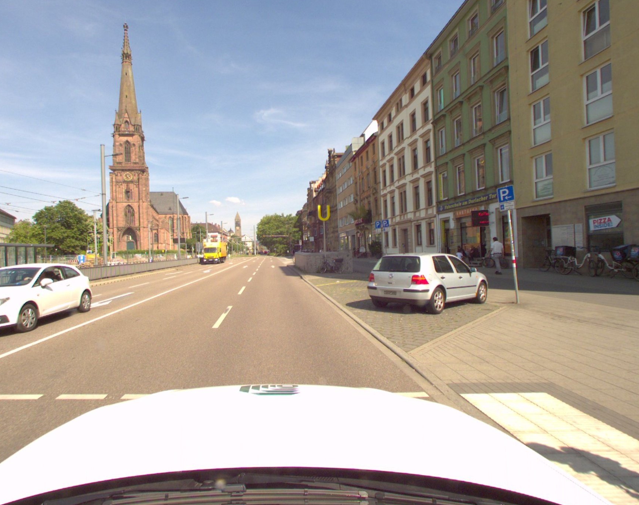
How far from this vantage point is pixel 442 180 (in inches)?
1187

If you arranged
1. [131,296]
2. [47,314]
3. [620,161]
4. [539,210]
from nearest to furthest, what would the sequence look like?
[47,314]
[131,296]
[620,161]
[539,210]

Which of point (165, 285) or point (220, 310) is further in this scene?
point (165, 285)

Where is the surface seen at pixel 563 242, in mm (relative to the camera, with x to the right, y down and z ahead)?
(11034, -453, 18619)

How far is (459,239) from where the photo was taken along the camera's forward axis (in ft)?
91.6

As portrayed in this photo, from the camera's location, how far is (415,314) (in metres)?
8.58

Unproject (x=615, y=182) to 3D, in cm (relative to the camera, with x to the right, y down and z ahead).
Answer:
(1137, -270, 1609)

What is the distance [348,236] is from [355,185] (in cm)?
983

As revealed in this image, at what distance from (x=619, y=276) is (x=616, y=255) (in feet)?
2.98

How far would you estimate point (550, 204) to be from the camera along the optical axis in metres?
19.3

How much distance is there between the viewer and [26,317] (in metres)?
6.59

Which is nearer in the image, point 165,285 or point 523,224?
point 165,285

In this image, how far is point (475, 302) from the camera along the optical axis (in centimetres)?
1077

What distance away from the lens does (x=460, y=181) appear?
27963 millimetres

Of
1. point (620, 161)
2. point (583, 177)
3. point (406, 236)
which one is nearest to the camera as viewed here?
point (620, 161)

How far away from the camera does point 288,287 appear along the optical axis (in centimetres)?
1506

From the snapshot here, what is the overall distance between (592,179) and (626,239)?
295cm

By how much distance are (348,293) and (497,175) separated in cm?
1535

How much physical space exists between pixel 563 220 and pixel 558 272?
2.54 meters

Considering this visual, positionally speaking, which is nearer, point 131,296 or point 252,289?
point 131,296

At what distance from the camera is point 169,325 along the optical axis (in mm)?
7112

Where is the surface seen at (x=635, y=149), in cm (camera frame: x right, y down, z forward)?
(1134, -374, 1515)

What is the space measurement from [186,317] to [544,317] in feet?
25.5
